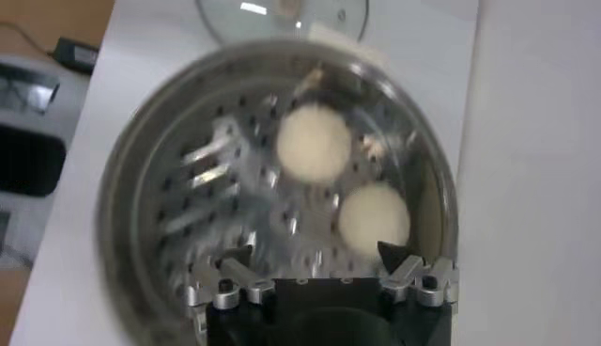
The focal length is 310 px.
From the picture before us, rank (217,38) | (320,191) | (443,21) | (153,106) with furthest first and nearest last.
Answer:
(443,21)
(217,38)
(320,191)
(153,106)

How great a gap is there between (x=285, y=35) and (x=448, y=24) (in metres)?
0.311

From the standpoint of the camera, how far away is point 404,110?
0.957 feet

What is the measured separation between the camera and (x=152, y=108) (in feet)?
0.762

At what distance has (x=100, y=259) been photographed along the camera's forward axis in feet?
0.695

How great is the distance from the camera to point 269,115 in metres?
0.322

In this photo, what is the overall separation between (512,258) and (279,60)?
540 millimetres

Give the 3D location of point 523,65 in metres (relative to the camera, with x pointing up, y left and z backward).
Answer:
(0.215, -0.420, -0.582)

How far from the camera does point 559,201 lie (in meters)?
0.581

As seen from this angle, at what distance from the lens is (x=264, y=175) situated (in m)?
0.316

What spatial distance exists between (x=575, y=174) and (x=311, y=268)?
0.598m

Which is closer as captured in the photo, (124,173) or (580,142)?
(124,173)

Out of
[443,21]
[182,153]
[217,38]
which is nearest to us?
[182,153]

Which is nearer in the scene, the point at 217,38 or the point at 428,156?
the point at 428,156

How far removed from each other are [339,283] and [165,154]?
0.695ft

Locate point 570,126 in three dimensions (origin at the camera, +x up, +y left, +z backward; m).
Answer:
(0.103, -0.528, -0.604)

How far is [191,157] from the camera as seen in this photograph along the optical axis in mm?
300

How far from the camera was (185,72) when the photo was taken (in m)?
0.240

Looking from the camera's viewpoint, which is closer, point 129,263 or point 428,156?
point 129,263

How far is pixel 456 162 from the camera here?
545 mm

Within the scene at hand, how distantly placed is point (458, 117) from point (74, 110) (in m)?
0.956

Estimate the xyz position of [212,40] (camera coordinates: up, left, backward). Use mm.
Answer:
(210, 138, -471)

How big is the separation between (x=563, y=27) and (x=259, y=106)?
26.33 inches
